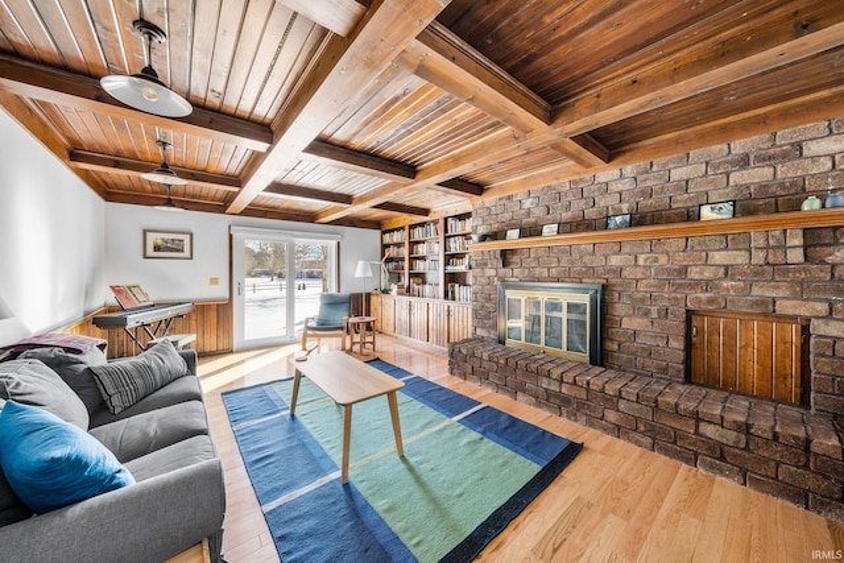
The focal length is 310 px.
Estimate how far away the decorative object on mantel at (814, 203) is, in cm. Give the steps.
Opposite edges: (800, 205), (824, 203)
Actual span ≈ 14.4 cm
Span in pixels = sqrt((824 - 800)^2 + (205 - 203)^2) = 24 px
Distance from the camera = focal length * actual span / span in pixels = 310 * 14.4 / 24 = 186.0 cm
